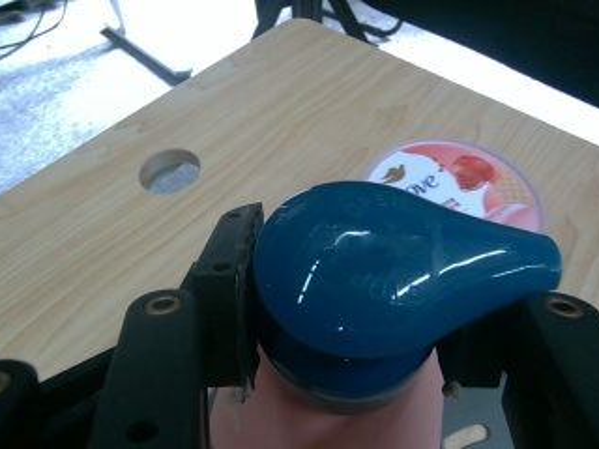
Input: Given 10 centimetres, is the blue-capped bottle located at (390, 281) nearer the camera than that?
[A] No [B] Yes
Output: [B]
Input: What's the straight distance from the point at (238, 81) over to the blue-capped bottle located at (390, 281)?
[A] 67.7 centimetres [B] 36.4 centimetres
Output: [B]
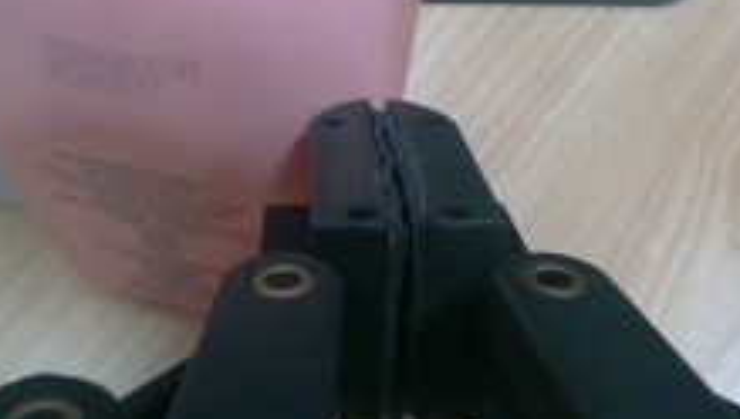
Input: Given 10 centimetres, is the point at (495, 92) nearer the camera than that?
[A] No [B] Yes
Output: [A]
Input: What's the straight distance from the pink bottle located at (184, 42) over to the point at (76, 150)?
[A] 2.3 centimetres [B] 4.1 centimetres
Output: [B]
